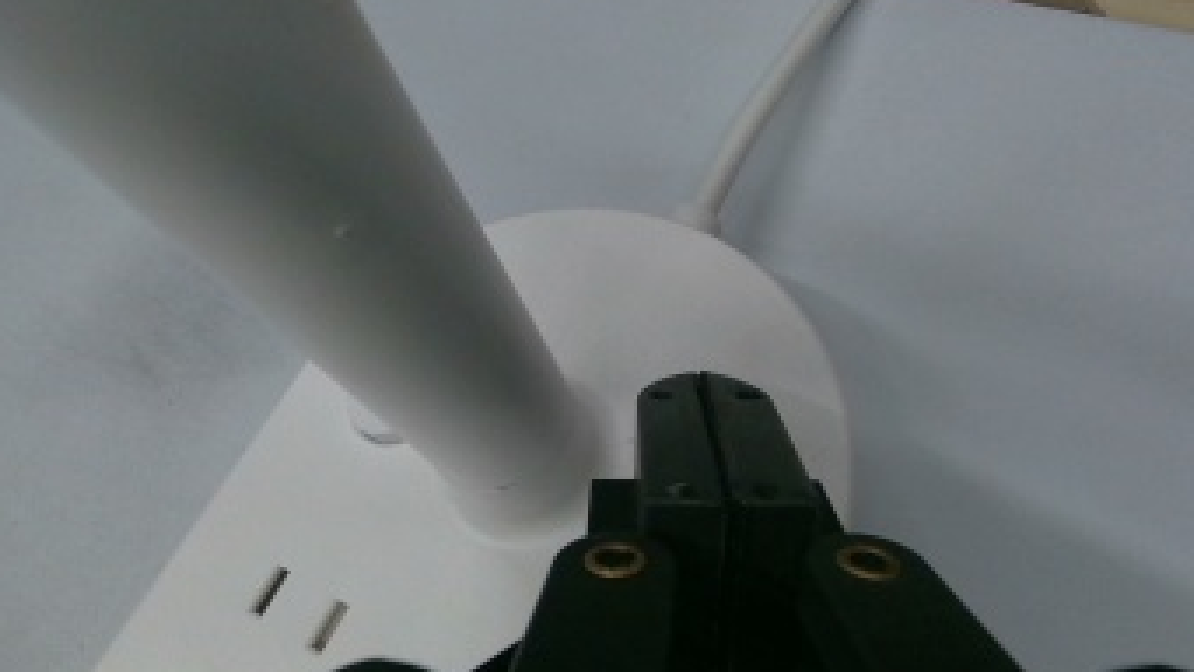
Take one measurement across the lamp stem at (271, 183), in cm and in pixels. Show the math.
Actual span ≈ 2.0 cm
Edges: (205, 258), (383, 60)
Span in the image = sqrt((383 - 205)^2 + (258 - 60)^2) = 266 px
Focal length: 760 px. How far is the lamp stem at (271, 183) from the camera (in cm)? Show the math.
Distance = focal length * actual span / span in the image = 760 * 2.0 / 266 = 5.7 cm
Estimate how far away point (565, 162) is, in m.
0.187
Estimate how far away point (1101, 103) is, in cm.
16.4
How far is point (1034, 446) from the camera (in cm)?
13.6
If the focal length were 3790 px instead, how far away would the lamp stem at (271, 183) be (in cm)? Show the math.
Distance = focal length * actual span / span in the image = 3790 * 2.0 / 266 = 28.5 cm
